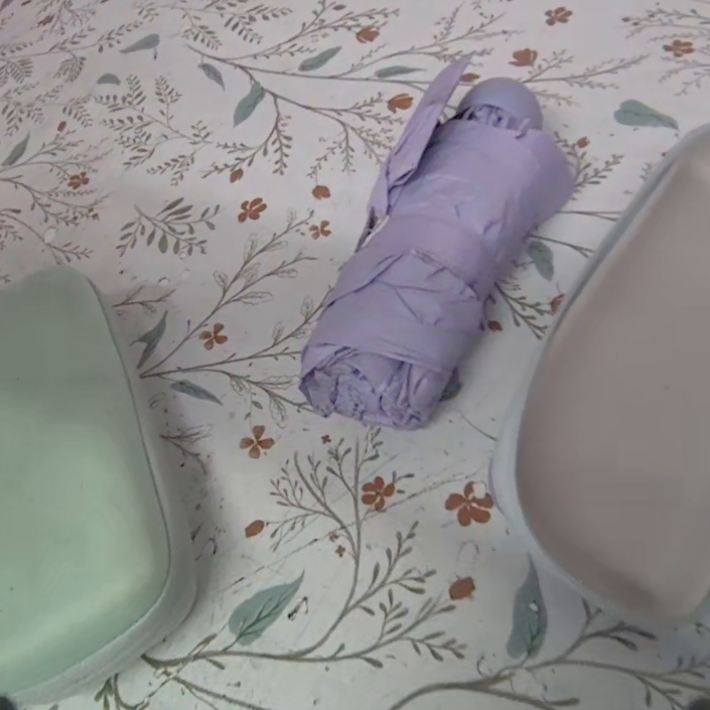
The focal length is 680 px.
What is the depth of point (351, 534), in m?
0.258
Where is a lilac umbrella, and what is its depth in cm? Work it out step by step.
Position in the image: (476, 174)
Edge pixels: (339, 413), (528, 91)
Span in the image = √((528 - 339)² + (413 - 91)²) = 373 px
Physical span ≈ 16.6 cm
Distance from the camera = focal length · physical span / span in the image = 680 · 16.6 / 373 = 30.3 cm
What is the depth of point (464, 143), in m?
0.295
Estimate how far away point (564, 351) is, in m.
0.224
